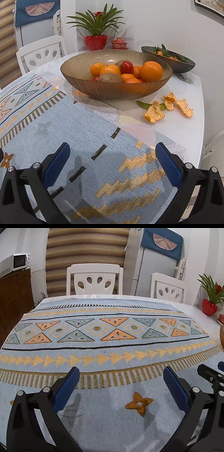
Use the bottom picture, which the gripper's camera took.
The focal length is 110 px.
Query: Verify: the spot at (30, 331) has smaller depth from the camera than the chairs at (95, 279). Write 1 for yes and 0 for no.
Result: 1
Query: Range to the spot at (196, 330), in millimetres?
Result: 319
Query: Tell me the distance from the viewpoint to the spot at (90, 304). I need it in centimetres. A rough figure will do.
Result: 38
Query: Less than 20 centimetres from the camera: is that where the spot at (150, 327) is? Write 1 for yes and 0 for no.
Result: 0
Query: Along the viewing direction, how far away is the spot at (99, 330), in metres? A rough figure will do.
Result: 0.26
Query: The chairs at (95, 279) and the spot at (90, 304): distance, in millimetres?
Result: 327
